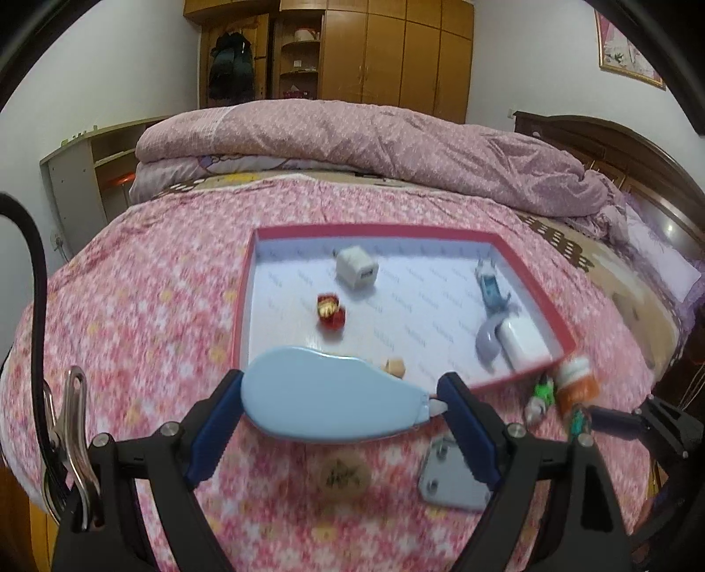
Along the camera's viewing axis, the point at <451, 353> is 20.0 cm out.
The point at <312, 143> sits 59.7 cm from the camera.
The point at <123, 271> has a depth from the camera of 24.1 cm.
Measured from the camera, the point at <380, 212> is 39.9 cm away.
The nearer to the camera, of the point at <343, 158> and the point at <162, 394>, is the point at <162, 394>.
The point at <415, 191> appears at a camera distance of 52.1 cm.
